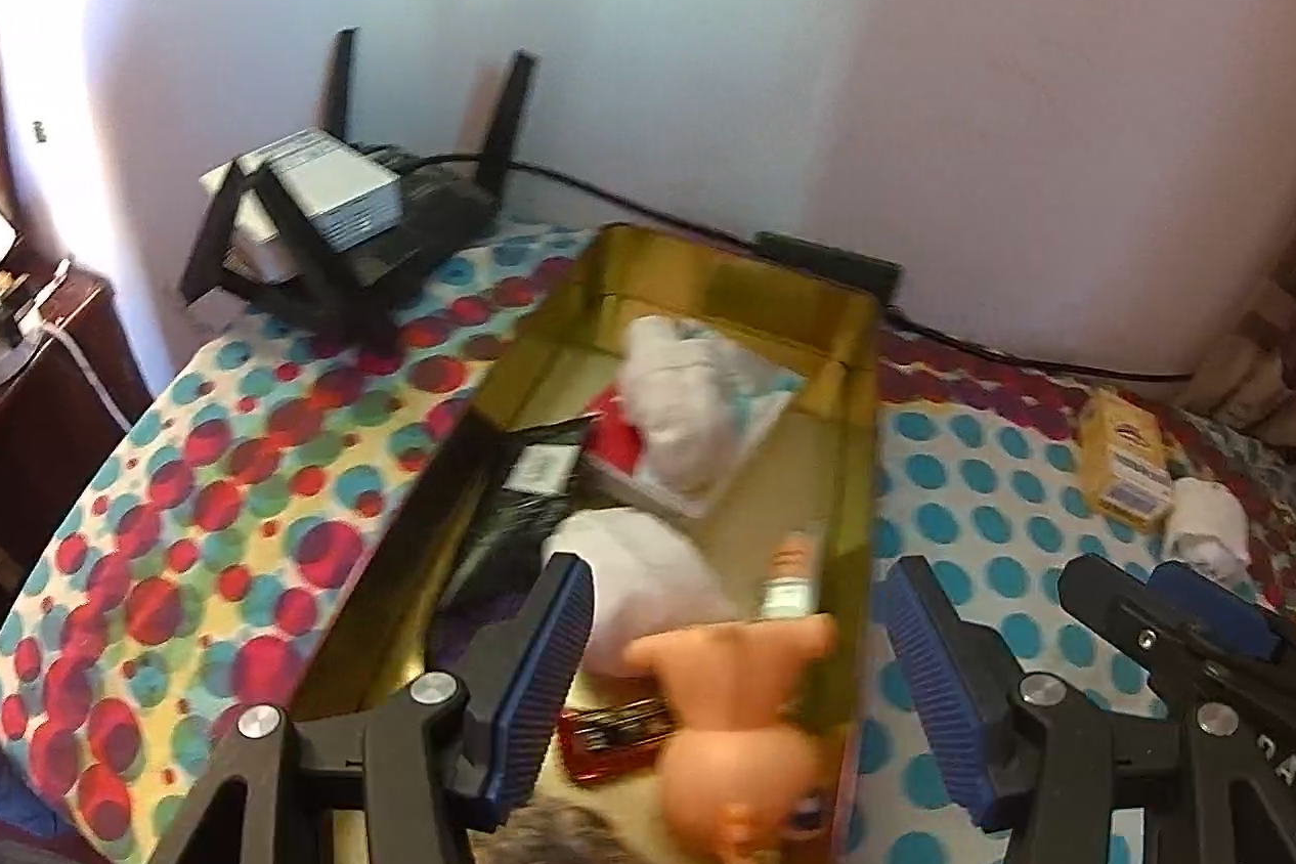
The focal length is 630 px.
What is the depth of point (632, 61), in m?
0.343
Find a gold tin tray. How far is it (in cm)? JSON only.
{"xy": [369, 653], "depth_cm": 16.9}
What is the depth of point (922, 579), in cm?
10.6
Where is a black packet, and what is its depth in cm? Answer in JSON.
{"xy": [500, 556], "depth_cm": 19.6}
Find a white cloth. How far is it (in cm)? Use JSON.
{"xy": [671, 380], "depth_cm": 23.5}
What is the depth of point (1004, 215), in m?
0.374
